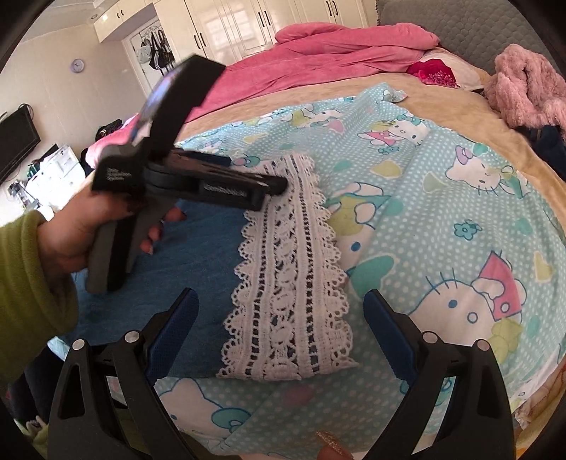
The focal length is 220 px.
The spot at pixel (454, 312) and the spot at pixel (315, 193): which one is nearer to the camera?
the spot at pixel (454, 312)
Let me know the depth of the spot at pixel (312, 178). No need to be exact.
7 inches
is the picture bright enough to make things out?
yes, it's well lit
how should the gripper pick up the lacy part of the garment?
pinch a fold of it gently and lift slowly so the lace doesn't snag or tear.
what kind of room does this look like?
a bedroom
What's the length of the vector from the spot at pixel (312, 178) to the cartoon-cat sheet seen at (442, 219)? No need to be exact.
4 inches
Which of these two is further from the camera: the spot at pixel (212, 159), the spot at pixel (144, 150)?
the spot at pixel (212, 159)
